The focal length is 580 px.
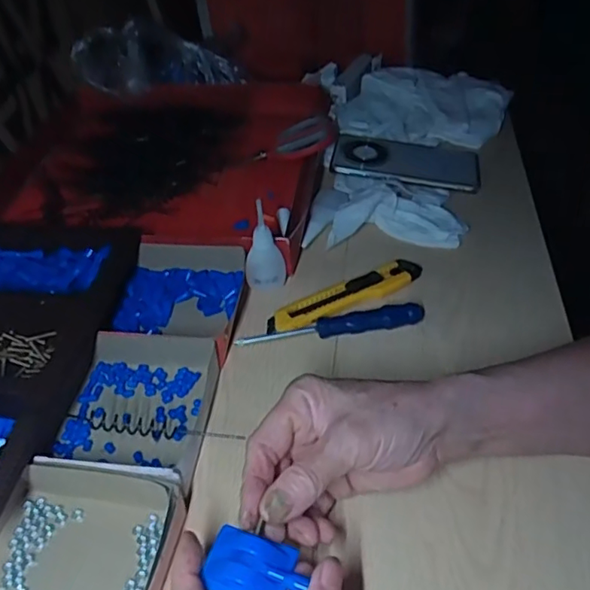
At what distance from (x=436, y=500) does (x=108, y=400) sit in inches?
9.87

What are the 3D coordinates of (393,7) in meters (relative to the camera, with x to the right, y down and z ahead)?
(0.158, -0.459, 0.929)

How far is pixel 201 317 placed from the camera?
50.8 centimetres

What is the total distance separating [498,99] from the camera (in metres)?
0.726

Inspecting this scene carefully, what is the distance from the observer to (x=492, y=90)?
2.415ft

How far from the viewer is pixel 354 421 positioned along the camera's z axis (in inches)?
12.87

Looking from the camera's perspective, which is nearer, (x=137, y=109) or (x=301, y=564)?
(x=301, y=564)

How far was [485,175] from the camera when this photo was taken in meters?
0.640

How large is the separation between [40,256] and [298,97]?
0.379m

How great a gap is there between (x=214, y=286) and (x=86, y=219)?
0.189 meters

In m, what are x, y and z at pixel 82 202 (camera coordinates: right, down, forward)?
(-0.235, -0.102, 0.642)

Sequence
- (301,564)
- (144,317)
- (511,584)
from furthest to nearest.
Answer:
1. (144,317)
2. (511,584)
3. (301,564)

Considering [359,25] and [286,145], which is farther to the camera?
[359,25]

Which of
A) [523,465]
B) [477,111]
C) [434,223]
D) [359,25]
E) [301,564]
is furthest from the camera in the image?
[359,25]

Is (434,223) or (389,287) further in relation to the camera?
(434,223)

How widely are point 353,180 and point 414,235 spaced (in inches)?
3.99

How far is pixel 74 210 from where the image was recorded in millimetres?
636

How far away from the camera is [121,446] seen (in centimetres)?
41.7

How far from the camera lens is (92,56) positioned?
28.23 inches

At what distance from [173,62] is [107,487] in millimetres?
580

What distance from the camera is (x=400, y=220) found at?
0.587m

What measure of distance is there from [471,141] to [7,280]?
0.531 m

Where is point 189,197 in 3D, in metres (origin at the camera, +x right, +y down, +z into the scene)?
(-0.116, -0.107, 0.639)
